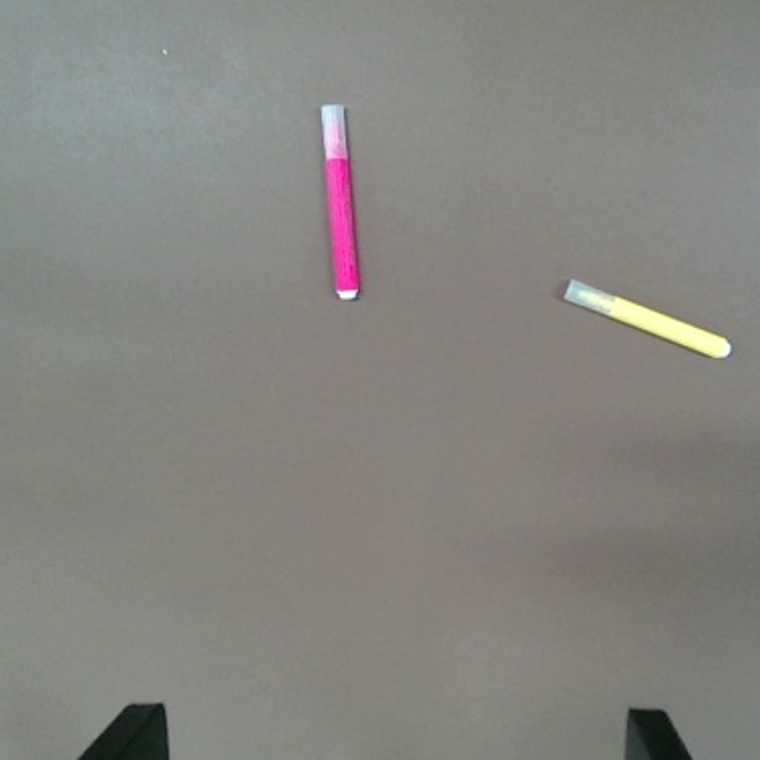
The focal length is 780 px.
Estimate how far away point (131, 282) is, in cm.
57.5
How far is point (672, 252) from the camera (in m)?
0.574
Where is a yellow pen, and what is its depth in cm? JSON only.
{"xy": [648, 322], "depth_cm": 58.0}
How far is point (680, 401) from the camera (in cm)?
60.5
